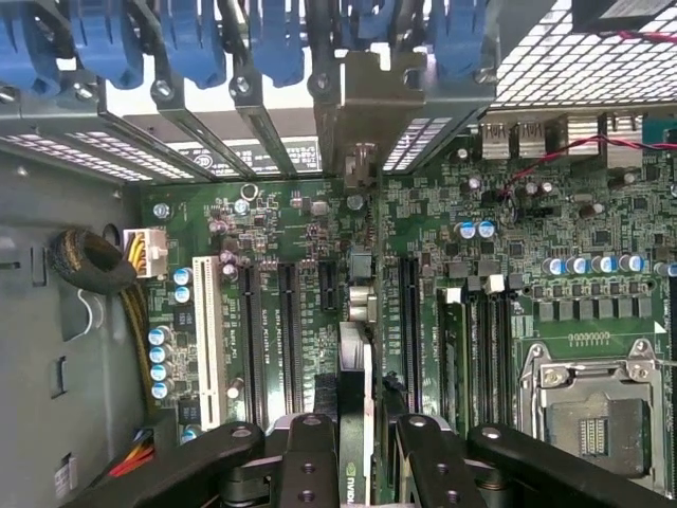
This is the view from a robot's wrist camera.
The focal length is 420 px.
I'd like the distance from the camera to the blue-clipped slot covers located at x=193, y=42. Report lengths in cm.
9.2 cm
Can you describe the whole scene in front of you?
I'm looking into an open computer case with a green circuit board full of slots, capacitors and connectors. Blue clips line the slot covers along the top, and a metal-framed processor socket sits at the right. My black gripper reaches in from the bottom, around a card marked NVIDIA.
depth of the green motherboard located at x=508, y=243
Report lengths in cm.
21.6 cm
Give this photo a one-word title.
Motherboard
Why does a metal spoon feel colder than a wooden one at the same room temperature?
Metal conducts heat away from the skin faster than wood does.
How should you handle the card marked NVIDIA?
Hold it gently by its edges and keep it straight as it goes in or out of the slot.
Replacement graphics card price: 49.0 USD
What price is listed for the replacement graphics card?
49.0 USD
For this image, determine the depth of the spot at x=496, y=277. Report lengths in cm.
19.9 cm
